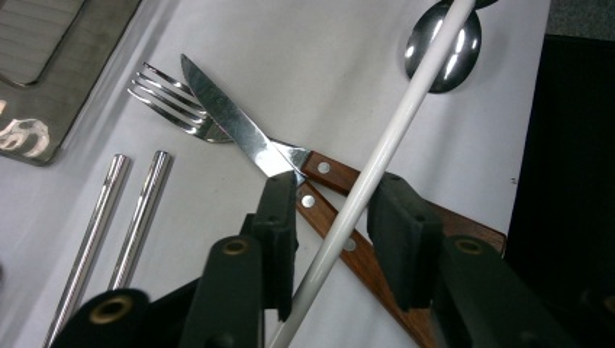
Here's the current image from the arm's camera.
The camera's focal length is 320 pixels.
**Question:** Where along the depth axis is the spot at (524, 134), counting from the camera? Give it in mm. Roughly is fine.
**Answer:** About 158mm.

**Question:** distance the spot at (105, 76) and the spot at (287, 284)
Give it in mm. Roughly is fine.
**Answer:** About 193mm.

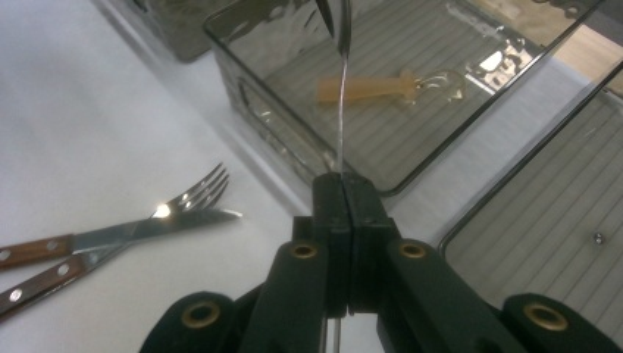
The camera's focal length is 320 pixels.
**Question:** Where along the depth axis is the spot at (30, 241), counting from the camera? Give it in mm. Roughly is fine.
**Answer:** About 208mm.

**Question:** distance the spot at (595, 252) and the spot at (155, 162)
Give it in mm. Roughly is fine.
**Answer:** About 317mm.

